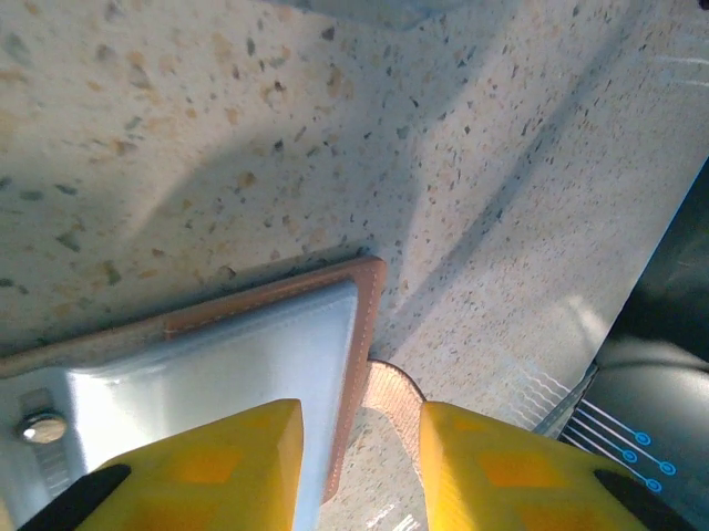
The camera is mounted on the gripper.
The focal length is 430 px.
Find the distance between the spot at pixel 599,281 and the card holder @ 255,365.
338 mm

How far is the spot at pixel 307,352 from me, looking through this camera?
104 mm

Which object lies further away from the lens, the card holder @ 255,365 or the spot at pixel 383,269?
The spot at pixel 383,269

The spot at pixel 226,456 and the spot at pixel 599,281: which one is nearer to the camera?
The spot at pixel 226,456

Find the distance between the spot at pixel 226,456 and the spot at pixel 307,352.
38 mm

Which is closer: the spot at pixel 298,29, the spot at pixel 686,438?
The spot at pixel 298,29

